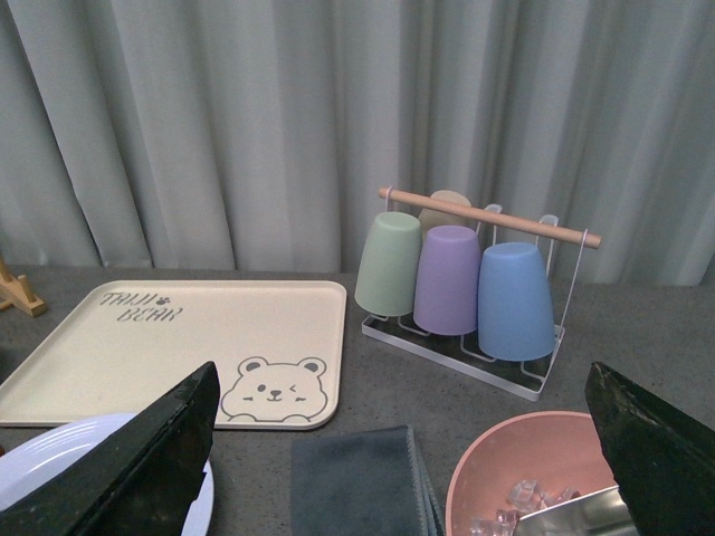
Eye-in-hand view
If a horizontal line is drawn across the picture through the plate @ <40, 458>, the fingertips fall above it.
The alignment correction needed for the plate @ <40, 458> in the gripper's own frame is 296 mm to the left and 275 mm down.
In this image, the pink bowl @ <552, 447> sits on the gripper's right.
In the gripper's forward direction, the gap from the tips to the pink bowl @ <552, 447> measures 153 mm.
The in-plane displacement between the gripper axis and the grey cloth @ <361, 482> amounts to 6 mm to the left and 277 mm down.
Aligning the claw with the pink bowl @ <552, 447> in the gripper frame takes 142 mm to the right and 218 mm down.
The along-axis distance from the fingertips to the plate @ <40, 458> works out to 185 mm.
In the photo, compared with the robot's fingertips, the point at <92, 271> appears higher.
